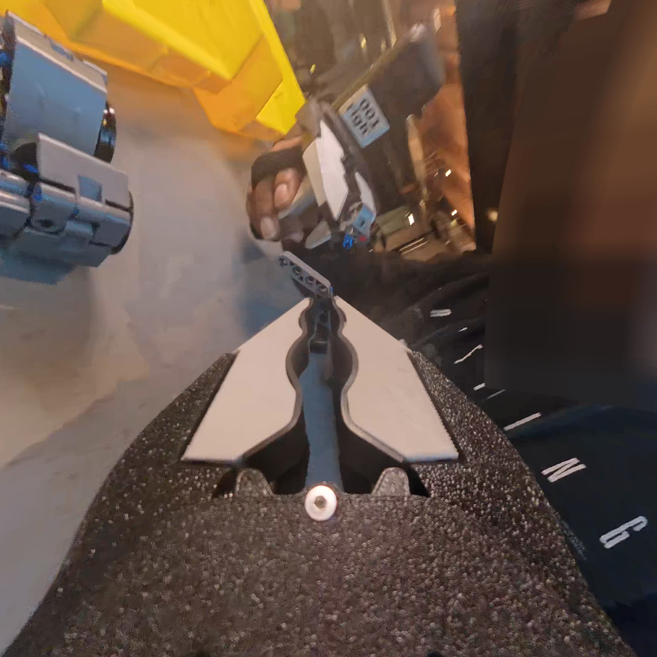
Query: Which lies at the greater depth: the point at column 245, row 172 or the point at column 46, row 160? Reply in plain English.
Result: It would be the point at column 245, row 172.
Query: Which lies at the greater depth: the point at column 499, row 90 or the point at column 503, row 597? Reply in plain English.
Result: It would be the point at column 499, row 90.
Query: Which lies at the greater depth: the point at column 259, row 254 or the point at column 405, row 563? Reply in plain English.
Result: It would be the point at column 259, row 254.
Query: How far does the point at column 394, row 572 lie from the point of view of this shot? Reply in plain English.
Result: 1.7 inches.
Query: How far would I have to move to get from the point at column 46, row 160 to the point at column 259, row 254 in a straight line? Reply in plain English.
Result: About 9.2 inches, straight-line.
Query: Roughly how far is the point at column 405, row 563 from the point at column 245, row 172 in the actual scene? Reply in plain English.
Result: It comes to 17.2 inches.
